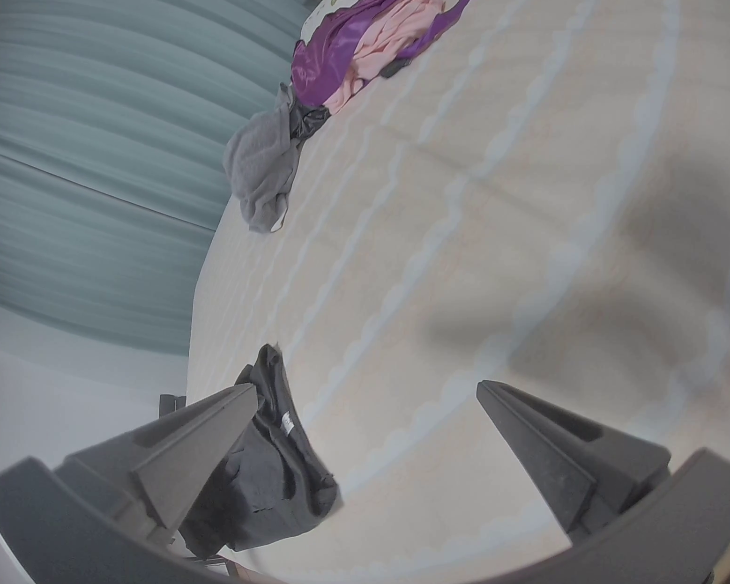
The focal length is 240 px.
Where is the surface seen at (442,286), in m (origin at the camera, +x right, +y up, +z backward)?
(0.048, 0.003, -0.148)

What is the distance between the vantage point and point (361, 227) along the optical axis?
0.715 ft

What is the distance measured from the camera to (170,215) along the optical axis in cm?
128.2

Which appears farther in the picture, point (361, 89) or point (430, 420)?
point (361, 89)

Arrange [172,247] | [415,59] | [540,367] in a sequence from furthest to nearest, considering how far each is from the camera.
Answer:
[172,247], [415,59], [540,367]

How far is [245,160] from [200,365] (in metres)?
0.696

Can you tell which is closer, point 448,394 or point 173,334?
point 448,394

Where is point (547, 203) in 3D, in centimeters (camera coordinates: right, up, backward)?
(9.8, 4.5, -10.6)

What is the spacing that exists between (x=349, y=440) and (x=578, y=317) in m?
0.177

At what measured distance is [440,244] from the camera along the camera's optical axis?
6.02 inches

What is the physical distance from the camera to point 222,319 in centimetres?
56.5

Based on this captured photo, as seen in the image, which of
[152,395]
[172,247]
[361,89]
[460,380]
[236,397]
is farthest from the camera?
[152,395]

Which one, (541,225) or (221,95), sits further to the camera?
(221,95)

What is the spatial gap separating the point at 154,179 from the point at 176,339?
1.615m

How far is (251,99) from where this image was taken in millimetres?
1039

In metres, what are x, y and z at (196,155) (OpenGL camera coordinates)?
(-1.013, 0.791, -1.120)

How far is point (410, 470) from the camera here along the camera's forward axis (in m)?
0.135

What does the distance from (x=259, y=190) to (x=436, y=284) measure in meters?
0.346

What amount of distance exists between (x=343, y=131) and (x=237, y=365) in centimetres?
42.4

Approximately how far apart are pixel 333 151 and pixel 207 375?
666mm

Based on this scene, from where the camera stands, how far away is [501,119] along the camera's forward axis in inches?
5.06

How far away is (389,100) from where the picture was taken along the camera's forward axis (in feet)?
0.750

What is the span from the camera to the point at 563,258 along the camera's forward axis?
9.8 cm
